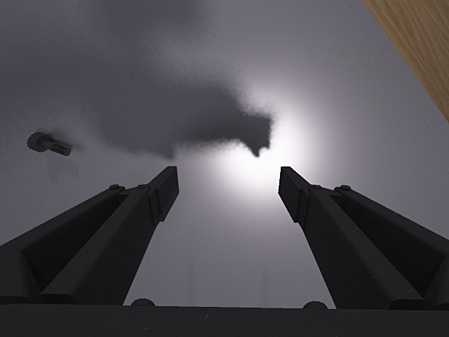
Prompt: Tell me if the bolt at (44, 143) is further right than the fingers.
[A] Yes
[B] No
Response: B

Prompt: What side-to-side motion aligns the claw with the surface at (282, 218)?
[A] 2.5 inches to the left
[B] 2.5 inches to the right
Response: B

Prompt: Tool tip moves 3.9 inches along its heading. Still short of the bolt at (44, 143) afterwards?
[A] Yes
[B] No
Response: B

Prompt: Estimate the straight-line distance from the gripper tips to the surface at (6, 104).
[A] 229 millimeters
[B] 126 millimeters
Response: A

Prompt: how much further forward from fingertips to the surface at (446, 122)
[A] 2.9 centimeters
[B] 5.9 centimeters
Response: B

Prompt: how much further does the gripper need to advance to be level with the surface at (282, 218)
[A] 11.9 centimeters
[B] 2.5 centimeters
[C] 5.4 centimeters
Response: C

